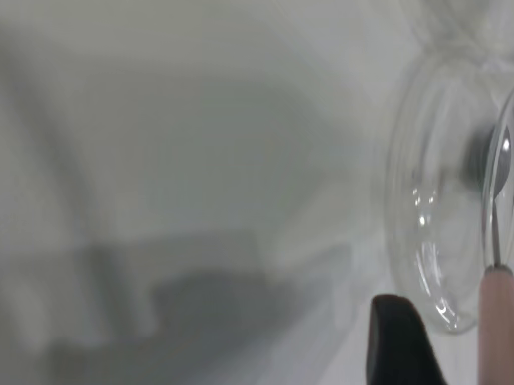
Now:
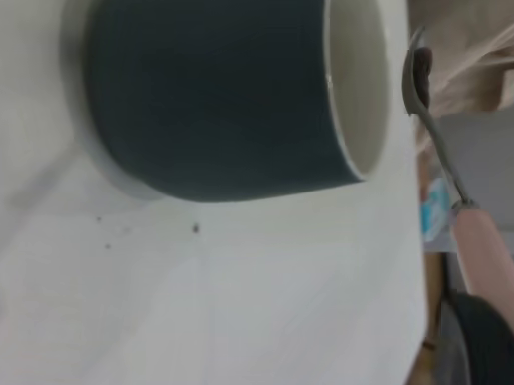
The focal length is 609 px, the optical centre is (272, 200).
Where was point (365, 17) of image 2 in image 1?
out of view
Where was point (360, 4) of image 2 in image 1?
out of view
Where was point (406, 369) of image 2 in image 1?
out of view
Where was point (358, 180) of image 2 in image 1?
out of view
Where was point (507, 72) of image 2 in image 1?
out of view
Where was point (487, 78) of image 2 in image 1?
out of view
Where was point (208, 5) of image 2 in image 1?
out of view
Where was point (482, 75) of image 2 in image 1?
out of view
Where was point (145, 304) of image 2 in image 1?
out of view
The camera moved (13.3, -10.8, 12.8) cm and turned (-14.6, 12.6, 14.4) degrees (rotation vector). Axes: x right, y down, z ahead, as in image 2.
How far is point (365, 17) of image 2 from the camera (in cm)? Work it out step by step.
Same point in image 1: out of view, so can't triangulate
Depth ≈ 22.3 cm
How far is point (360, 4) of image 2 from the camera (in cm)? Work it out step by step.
Same point in image 1: out of view, so can't triangulate
Depth ≈ 21.9 cm
